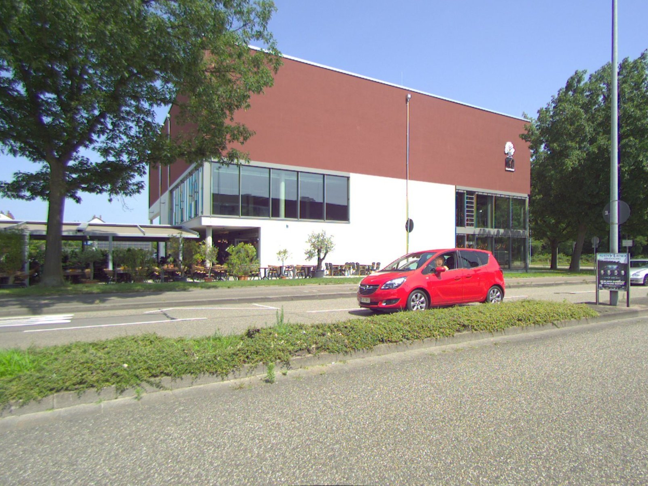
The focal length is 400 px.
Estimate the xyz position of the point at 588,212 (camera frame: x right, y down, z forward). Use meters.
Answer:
(20.37, -2.22, 30.25)

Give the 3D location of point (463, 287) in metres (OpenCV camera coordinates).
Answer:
(3.47, 1.06, 9.84)

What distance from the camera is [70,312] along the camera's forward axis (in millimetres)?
10643

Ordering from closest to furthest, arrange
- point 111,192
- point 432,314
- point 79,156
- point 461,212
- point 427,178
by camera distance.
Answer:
point 432,314 → point 79,156 → point 111,192 → point 427,178 → point 461,212

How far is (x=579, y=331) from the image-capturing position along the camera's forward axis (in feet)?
22.7

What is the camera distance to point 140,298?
12625 millimetres

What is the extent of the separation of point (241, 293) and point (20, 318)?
20.3 feet

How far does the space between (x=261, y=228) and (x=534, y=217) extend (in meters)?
38.1

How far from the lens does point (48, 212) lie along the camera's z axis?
47.2ft

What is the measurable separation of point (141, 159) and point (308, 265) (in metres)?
13.6

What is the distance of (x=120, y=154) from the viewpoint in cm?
1632

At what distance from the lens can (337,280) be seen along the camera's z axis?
1881 centimetres

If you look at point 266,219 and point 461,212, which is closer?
point 266,219

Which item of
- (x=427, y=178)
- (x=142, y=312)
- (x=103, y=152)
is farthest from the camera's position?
(x=427, y=178)

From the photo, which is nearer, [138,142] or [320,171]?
[138,142]

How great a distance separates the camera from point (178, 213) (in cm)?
3107

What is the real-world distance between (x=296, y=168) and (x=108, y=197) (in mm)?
13764

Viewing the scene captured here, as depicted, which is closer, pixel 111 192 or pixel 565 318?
pixel 565 318

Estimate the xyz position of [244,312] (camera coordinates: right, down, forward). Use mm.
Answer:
(-1924, 1614, 9640)

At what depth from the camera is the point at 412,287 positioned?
9353 millimetres

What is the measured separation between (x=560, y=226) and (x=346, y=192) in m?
30.5

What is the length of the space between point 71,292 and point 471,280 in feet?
41.9

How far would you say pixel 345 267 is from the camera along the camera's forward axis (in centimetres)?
2871
